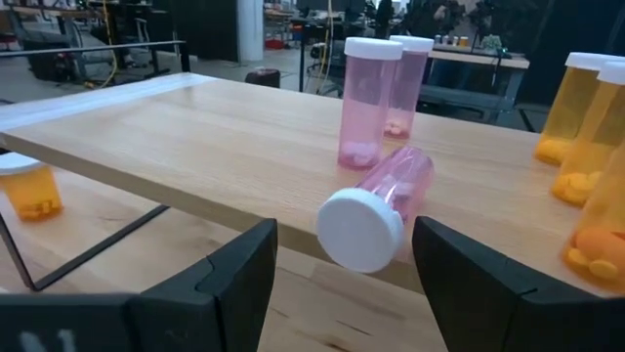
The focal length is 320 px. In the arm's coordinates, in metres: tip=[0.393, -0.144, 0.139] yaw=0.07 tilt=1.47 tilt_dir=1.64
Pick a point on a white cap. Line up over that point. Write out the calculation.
White cap: pixel (358, 221)
Where the gripper would land: (346, 244)
Gap right in the image ≈ 0.002 m
Gap up in the image ≈ -0.013 m, ignoring height (the point only appears above the landing spot because of the viewpoint)
Image right, in the arm's axes = (cos(yaw), sin(yaw)) = (cos(0.07), sin(0.07)) = (0.998, 0.070)
Image up, in the arm's axes = (-sin(yaw), cos(yaw)) = (-0.070, 0.998)
Move = gap right × image right + gap up × image up = 0.002 × (0.998, 0.070) + (-0.013) × (-0.070, 0.998) = (0.003, -0.013) m
Target = tip + move = (0.393, -0.144) + (0.003, -0.013) = (0.396, -0.157) m
Distance to move = √(0.003² + (-0.013)²) = 0.013 m
Lined up before moving (within 0.02 m)? 0.013 < 0.02, so yes
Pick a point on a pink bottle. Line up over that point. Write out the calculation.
Pink bottle: pixel (374, 54)
Where the gripper would land: (346, 244)
Gap right in the image ≈ 0.014 m
Gap up in the image ≈ 0.060 m
Image right, in the arm's axes = (cos(yaw), sin(yaw)) = (cos(0.07), sin(0.07)) = (0.998, 0.070)
Image up, in the arm's axes = (-sin(yaw), cos(yaw)) = (-0.070, 0.998)
Move = gap right × image right + gap up × image up = 0.014 × (0.998, 0.070) + 0.060 × (-0.070, 0.998) = (0.010, 0.061) m
Target = tip + move = (0.393, -0.144) + (0.010, 0.061) = (0.403, -0.083) m
Distance to move = √(0.010² + 0.061²) = 0.062 m
Lined up before moving (within 0.02 m)? 0.062 ≥ 0.02, so no
